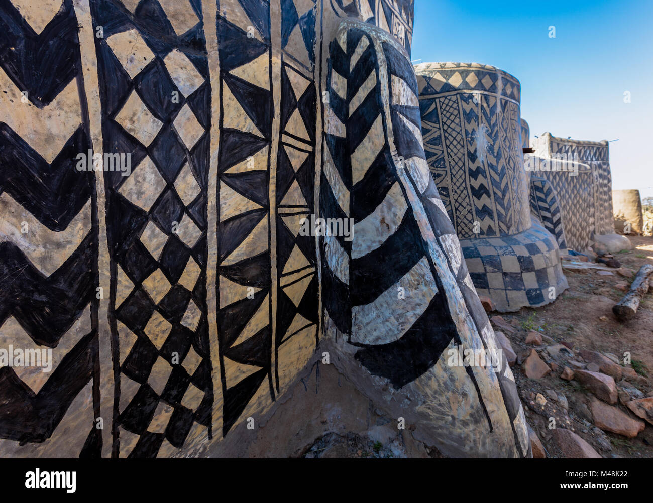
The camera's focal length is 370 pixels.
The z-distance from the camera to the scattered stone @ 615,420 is 1.87 m.
